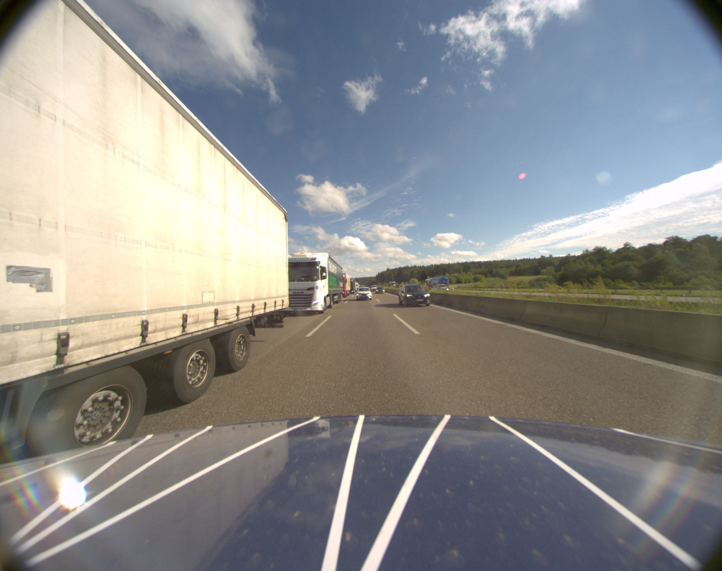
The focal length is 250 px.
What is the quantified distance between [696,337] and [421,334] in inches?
231

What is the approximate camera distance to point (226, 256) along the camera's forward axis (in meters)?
4.38

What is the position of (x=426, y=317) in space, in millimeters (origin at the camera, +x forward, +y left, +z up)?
(13015, -3293, -1496)

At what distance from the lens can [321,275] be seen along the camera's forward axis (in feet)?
51.6

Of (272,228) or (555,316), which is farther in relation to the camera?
(555,316)

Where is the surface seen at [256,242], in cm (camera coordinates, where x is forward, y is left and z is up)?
(562, 234, 101)

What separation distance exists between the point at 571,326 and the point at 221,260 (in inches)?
388

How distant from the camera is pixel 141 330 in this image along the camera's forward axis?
2691 mm

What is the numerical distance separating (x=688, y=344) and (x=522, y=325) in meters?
4.86

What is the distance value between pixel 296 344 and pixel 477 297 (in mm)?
11939

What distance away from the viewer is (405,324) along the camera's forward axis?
10.9 m

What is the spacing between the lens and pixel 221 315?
13.6ft

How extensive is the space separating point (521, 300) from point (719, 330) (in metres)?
6.90

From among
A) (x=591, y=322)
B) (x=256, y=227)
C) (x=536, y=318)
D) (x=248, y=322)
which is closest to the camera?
(x=248, y=322)

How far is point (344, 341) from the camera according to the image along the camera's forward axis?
26.0 ft

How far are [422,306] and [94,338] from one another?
61.4 feet

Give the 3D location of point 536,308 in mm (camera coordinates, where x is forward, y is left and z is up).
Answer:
(9711, -6649, -781)

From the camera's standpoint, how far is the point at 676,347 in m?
5.27

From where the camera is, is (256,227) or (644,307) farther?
(644,307)

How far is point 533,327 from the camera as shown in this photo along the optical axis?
30.9ft

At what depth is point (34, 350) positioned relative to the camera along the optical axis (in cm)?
182

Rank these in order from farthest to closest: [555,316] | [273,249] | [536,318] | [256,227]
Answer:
[536,318], [555,316], [273,249], [256,227]

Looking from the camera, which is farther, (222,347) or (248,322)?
(248,322)
